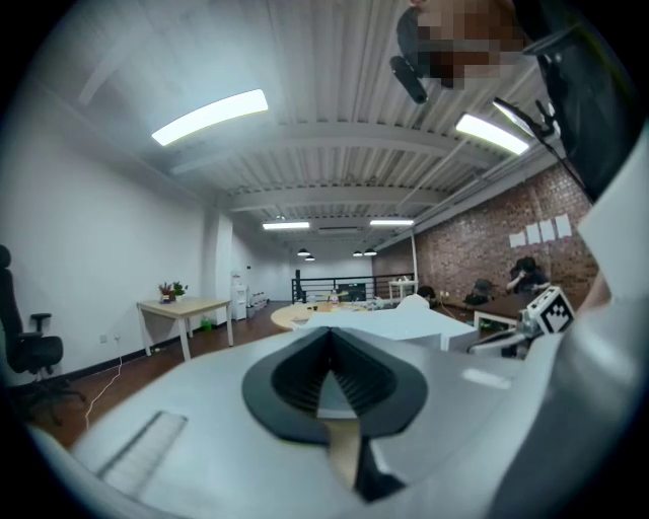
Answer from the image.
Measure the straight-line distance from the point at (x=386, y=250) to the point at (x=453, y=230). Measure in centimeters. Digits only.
243.1

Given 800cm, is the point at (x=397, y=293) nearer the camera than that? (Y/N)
Y

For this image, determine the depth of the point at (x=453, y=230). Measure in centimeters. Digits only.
307.1

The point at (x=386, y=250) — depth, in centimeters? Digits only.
527.7

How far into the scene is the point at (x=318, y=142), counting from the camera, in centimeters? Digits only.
154.3

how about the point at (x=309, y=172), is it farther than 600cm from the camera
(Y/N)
N

